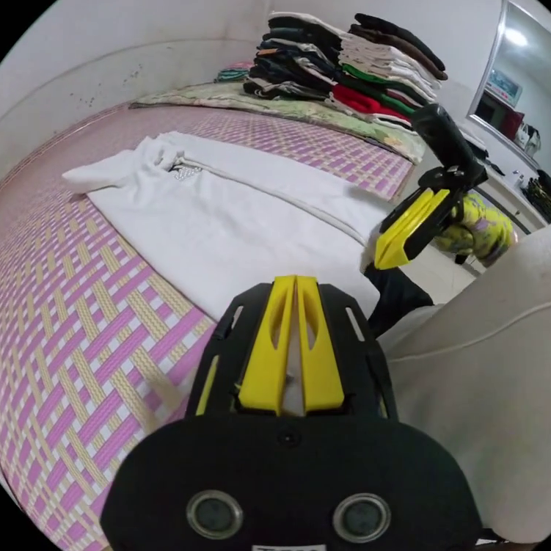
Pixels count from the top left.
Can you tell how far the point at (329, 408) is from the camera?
5.8 cm

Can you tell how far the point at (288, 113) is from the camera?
64.2 cm

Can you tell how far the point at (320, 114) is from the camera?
60.5 cm

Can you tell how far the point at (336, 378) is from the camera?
6.5 cm

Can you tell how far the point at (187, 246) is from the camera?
21.9 cm

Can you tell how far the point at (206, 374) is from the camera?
7.1 cm

